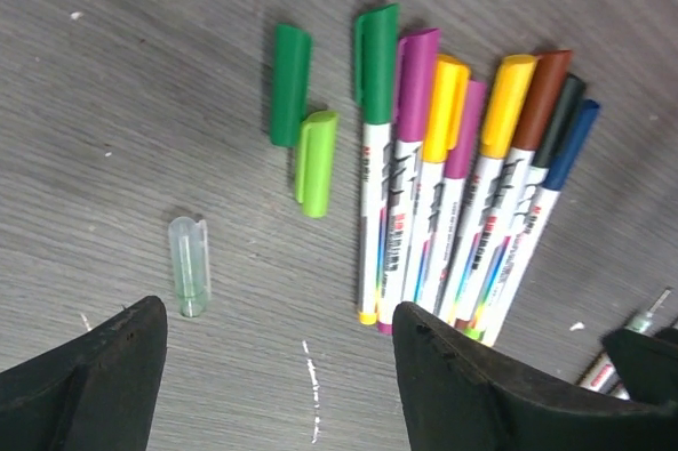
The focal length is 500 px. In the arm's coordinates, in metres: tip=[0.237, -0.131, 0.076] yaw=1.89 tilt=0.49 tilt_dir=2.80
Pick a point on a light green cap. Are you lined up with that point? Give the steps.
Light green cap: at (317, 131)
Going straight down, the gripper lands at: (230, 223)
Gap right in the picture ≈ 0.032 m
Gap up in the picture ≈ 0.039 m
Picture right, in the arm's axes = (cos(yaw), sin(yaw)) = (cos(1.89), sin(1.89)) = (-0.314, 0.949)
Picture up, in the arm's axes = (-sin(yaw), cos(yaw)) = (-0.949, -0.314)
Move = gap right × picture right + gap up × picture up = 0.032 × (-0.314, 0.949) + 0.039 × (-0.949, -0.314) = (-0.047, 0.018) m
New position = tip + move = (0.237, -0.131) + (-0.047, 0.018) = (0.190, -0.113) m
Length of the move = √((-0.047)² + 0.018²) = 0.050 m
Lined up (within 0.02 m)? 0.050 ≥ 0.02, so no
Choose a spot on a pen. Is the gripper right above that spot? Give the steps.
Pen: at (419, 43)
Going straight down, the gripper lands at: (230, 223)
Gap right in the picture ≈ 0.069 m
Gap up in the picture ≈ 0.068 m
Picture right, in the arm's axes = (cos(yaw), sin(yaw)) = (cos(1.89), sin(1.89)) = (-0.314, 0.949)
Picture up, in the arm's axes = (-sin(yaw), cos(yaw)) = (-0.949, -0.314)
Move = gap right × picture right + gap up × picture up = 0.069 × (-0.314, 0.949) + 0.068 × (-0.949, -0.314) = (-0.086, 0.044) m
New position = tip + move = (0.237, -0.131) + (-0.086, 0.044) = (0.151, -0.087) m
Length of the move = √((-0.086)² + 0.044²) = 0.097 m
Lined up (within 0.02 m)? 0.097 ≥ 0.02, so no
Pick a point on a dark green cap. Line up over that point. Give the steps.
Dark green cap: at (375, 29)
Going straight down, the gripper lands at: (230, 223)
Gap right in the picture ≈ 0.052 m
Gap up in the picture ≈ 0.073 m
Picture right, in the arm's axes = (cos(yaw), sin(yaw)) = (cos(1.89), sin(1.89)) = (-0.314, 0.949)
Picture up, in the arm's axes = (-sin(yaw), cos(yaw)) = (-0.949, -0.314)
Move = gap right × picture right + gap up × picture up = 0.052 × (-0.314, 0.949) + 0.073 × (-0.949, -0.314) = (-0.086, 0.026) m
New position = tip + move = (0.237, -0.131) + (-0.086, 0.026) = (0.151, -0.105) m
Length of the move = √((-0.086)² + 0.026²) = 0.090 m
Lined up before moving (within 0.02 m)? 0.090 ≥ 0.02, so no
